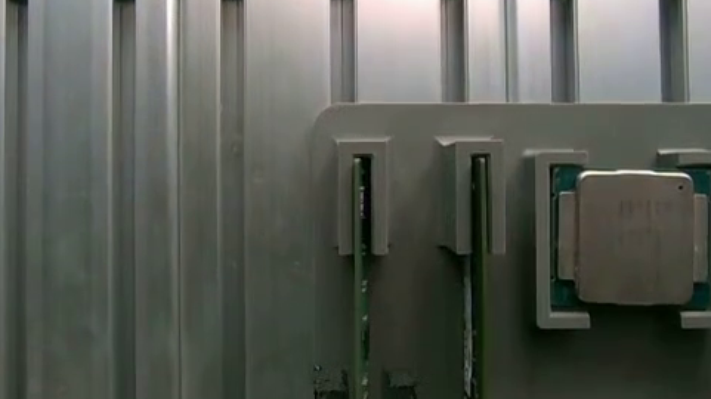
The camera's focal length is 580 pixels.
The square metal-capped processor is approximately 1.5 in in width.
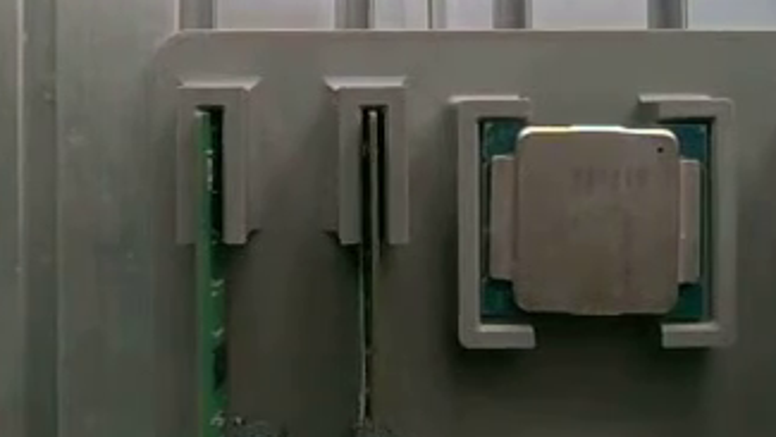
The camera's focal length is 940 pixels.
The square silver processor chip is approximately 1.5 in in width.
